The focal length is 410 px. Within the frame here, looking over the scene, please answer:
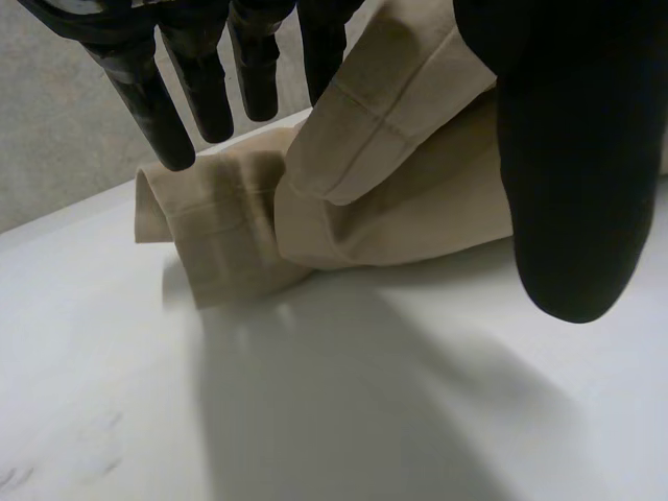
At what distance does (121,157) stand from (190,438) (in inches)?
23.92

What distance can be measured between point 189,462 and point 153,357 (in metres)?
0.074

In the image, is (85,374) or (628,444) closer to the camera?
(628,444)

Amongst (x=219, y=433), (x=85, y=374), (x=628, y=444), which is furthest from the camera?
(x=85, y=374)

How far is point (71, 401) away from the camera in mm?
190

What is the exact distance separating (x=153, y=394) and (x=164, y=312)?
68mm

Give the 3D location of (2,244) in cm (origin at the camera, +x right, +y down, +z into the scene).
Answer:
(-44.6, -1.2, 54.5)

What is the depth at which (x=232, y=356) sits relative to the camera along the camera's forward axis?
0.184 m

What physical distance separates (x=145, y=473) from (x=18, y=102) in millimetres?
639

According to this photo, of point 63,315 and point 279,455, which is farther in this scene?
point 63,315

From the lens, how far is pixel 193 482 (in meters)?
0.133

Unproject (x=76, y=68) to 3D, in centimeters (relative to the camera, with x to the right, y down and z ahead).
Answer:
(-36.8, -26.5, 57.8)

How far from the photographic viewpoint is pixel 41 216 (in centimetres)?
63.0

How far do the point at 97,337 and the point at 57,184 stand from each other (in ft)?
1.668

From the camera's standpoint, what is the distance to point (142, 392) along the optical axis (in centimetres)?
17.9

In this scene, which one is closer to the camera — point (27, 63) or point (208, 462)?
point (208, 462)

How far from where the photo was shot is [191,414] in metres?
0.159

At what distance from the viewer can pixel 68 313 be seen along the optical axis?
0.278 meters

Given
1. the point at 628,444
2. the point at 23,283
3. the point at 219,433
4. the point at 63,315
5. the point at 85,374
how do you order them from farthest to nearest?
1. the point at 23,283
2. the point at 63,315
3. the point at 85,374
4. the point at 219,433
5. the point at 628,444

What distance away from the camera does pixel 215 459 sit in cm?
13.8

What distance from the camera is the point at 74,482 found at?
5.82 inches

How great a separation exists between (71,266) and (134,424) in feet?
0.855

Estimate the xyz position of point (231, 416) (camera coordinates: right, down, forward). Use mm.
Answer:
(-39, 61, 153)
